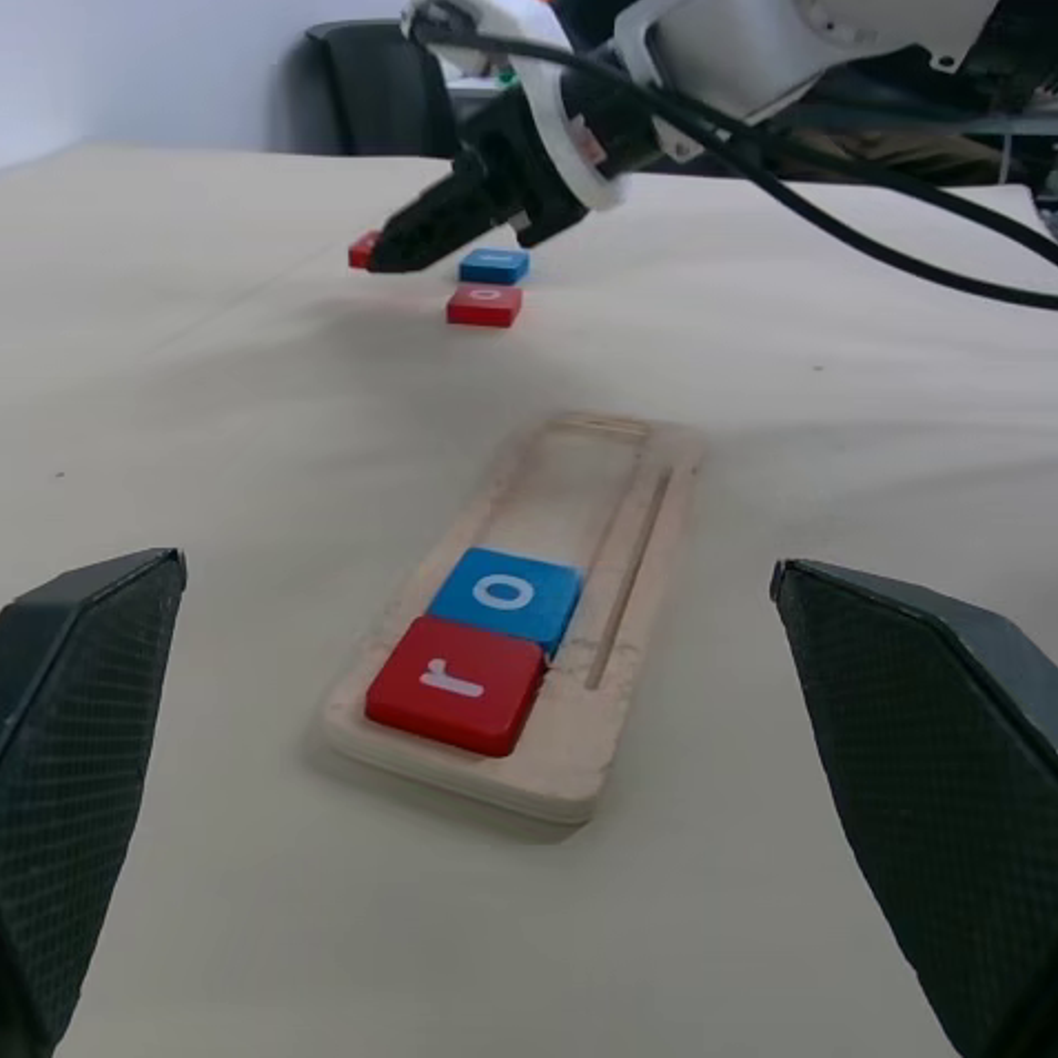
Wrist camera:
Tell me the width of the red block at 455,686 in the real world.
The real width of the red block at 455,686 is roughly 30 millimeters.
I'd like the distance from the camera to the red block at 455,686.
From where the picture was taken, the red block at 455,686 is about 173 millimeters away.
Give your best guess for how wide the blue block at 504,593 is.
The estimated width of the blue block at 504,593 is 29 millimeters.
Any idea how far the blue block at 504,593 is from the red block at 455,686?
The direct distance between the blue block at 504,593 and the red block at 455,686 works out to 32 millimeters.
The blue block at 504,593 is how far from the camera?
The distance from the camera to the blue block at 504,593 comes out to 198 millimeters.
